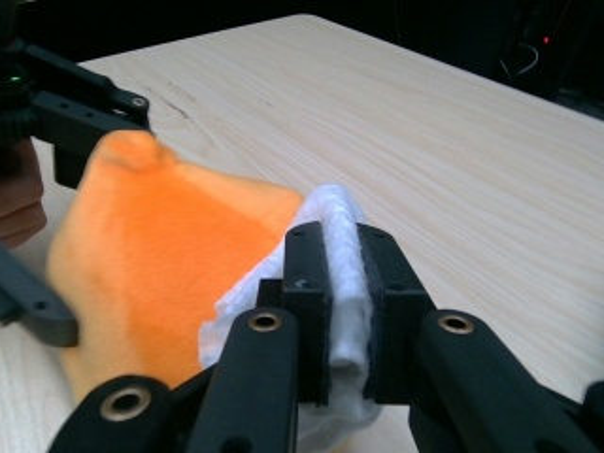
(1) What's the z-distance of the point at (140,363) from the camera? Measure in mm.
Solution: 102 mm from the camera.
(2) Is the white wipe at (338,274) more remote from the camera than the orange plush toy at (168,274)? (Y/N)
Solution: N
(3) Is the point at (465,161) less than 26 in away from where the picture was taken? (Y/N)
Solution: Y
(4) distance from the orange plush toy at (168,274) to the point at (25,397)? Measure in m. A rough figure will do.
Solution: That's roughly 0.14 m.
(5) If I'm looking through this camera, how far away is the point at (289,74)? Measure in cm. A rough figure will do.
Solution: 49 cm or so.
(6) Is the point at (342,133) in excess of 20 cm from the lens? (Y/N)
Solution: Y
